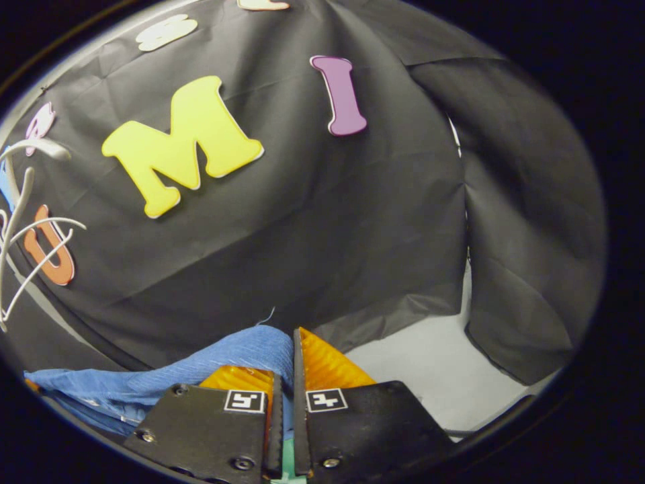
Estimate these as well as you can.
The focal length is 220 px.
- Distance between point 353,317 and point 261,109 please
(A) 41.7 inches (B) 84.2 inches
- (A) 41.7 inches
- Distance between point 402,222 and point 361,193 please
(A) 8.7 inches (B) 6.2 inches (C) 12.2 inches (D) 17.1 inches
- (A) 8.7 inches
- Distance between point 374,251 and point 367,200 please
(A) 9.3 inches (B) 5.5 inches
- (A) 9.3 inches
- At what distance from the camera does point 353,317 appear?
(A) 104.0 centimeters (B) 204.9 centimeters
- (A) 104.0 centimeters
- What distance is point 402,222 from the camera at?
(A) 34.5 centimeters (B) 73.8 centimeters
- (B) 73.8 centimeters
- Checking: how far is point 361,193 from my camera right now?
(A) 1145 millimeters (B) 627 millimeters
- (B) 627 millimeters
